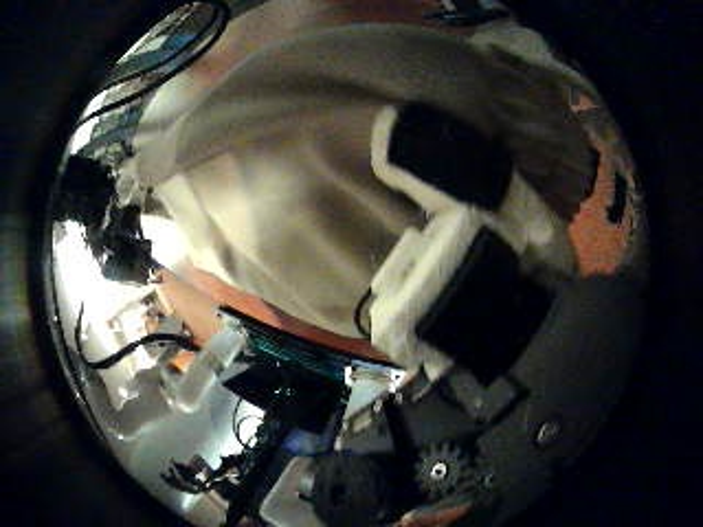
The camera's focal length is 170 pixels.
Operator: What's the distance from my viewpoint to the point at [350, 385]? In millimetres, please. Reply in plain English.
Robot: 408 mm.
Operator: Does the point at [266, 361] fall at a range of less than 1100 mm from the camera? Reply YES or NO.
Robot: YES
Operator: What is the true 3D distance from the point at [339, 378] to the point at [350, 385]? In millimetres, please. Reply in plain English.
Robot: roughly 38 mm
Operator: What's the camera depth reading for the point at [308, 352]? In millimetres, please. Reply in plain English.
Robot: Roughly 391 mm from the viewpoint.
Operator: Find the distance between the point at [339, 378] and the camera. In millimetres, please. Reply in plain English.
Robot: Roughly 417 mm from the viewpoint.
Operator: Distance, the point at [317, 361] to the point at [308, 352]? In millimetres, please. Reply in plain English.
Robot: About 38 mm, straight-line.
